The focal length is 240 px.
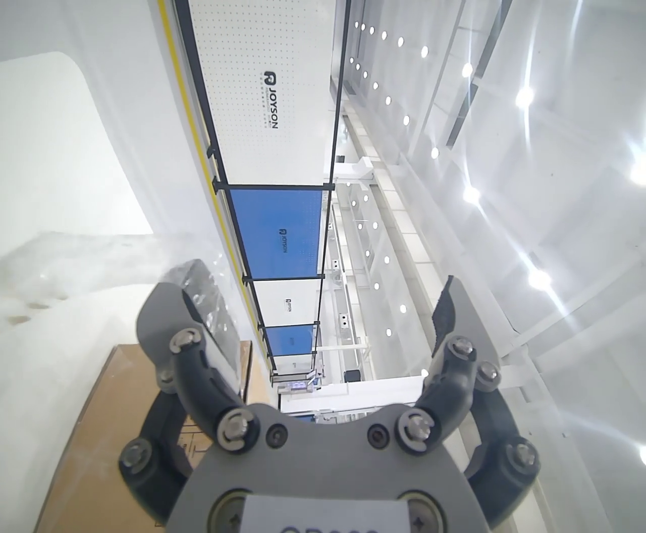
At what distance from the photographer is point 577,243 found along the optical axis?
3841mm

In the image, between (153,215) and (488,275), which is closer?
(153,215)

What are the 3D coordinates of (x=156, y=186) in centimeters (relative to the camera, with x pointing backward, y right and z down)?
(-137.5, -100.9, -47.3)

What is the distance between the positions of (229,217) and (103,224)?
2517 millimetres

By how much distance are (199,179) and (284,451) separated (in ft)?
7.415

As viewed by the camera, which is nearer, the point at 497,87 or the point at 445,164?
the point at 497,87

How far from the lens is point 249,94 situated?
5.790 feet

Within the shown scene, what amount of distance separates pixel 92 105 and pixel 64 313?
0.720 feet

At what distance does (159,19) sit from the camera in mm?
1279

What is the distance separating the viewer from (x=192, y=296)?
0.307ft

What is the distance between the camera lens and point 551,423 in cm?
406.7

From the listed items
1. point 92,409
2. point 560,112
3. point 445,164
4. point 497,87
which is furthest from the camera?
point 445,164

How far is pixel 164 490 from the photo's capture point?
6.0cm

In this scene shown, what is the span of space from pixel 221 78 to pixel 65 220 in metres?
2.031

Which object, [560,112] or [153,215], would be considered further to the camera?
[560,112]

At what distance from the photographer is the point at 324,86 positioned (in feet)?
5.873

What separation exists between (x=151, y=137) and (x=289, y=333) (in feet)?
12.406

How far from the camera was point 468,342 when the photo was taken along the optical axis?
0.081 meters

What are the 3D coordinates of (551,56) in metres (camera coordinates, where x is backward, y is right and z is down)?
(-3.639, 3.896, -3.678)

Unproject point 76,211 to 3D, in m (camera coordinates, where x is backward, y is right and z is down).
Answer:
(-0.226, -0.253, -0.056)

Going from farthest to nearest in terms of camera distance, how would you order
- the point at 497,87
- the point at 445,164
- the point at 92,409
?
the point at 445,164, the point at 497,87, the point at 92,409

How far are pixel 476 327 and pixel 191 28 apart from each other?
2.281m

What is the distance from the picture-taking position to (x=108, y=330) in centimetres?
26.4
